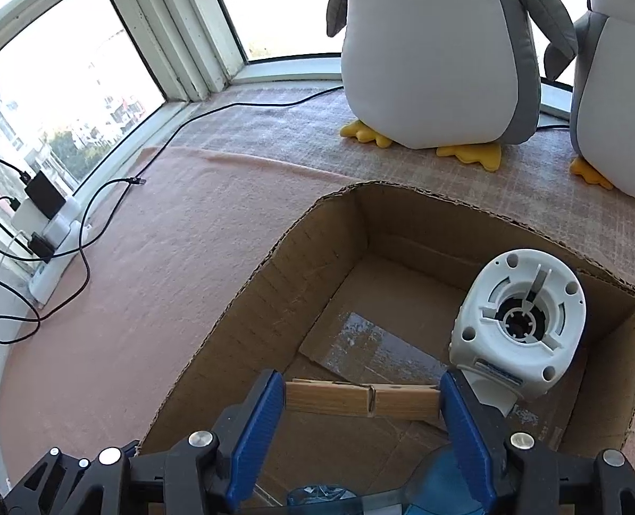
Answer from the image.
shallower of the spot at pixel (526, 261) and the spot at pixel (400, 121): spot at pixel (526, 261)
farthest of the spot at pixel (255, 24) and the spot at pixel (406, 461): spot at pixel (255, 24)
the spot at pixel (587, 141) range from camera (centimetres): 18
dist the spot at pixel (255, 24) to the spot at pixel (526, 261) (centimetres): 52
